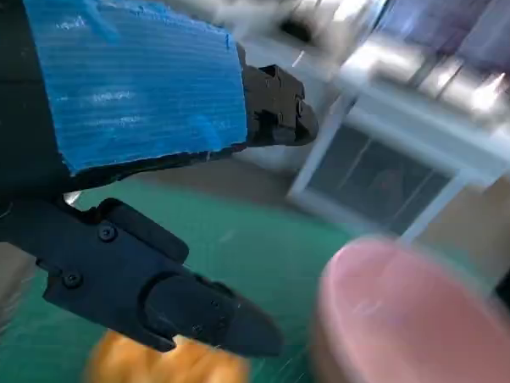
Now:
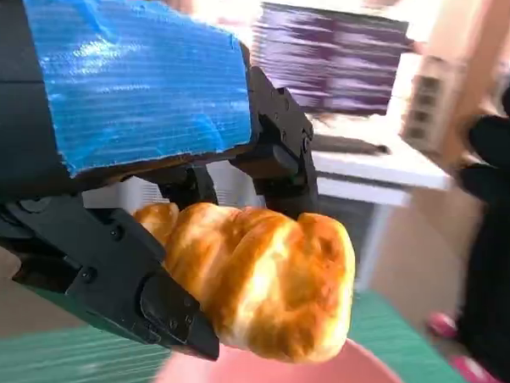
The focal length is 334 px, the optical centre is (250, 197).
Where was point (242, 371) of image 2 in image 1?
[375, 269]
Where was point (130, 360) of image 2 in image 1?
[261, 228]
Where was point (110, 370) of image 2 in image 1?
[247, 231]
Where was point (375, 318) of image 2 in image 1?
[467, 265]
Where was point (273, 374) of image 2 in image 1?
[397, 279]
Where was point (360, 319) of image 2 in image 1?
[454, 261]
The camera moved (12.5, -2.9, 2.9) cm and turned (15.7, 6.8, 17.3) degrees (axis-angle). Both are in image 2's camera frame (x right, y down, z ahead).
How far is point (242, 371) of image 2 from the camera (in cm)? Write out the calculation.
Match in image 1: (375, 269)
Lens distortion: small
With the camera's turn undone = (375, 269) rotated by (-15.7, -6.8, -17.3) degrees = (371, 328)
Parallax in x = 371 − 242 = 129 px
Pixels from centre = 371 − 250 = 121 px
Depth = (focal length × move right − pixels from centre × move ahead) / parallax = (334 × 12.5 − 121 × 2.9) / 129 = (4175 − 350.9) / 129 = 3824.1 / 129 = 29.6 cm
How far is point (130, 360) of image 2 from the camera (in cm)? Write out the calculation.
Match in image 1: (261, 228)
Lens distortion: small
With the camera's turn undone = (261, 228) rotated by (-15.7, -6.8, -17.3) degrees = (245, 325)
Parallax in x = 245 − 130 = 115 px
Pixels from centre = 245 − 250 = -5 px
Depth = (focal length × move right − pixels from centre × move ahead) / parallax = (334 × 12.5 − (-5) × 2.9) / 115 = (4175 − (-14.5)) / 115 = 4189.5 / 115 = 36.4 cm
